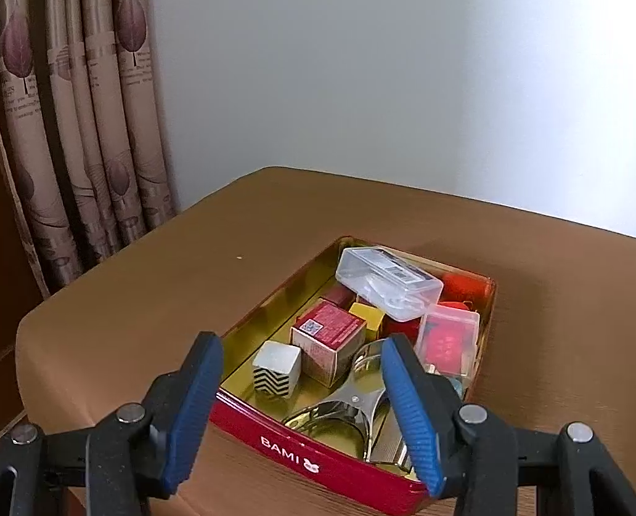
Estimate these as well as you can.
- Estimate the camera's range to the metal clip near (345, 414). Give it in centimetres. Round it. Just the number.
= 26
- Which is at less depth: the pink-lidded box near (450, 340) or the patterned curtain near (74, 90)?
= pink-lidded box
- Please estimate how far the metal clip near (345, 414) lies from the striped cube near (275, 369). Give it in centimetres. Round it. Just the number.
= 7
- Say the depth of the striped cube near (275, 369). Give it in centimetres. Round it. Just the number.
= 29
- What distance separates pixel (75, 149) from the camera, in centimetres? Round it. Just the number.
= 67
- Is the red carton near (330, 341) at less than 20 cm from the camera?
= no
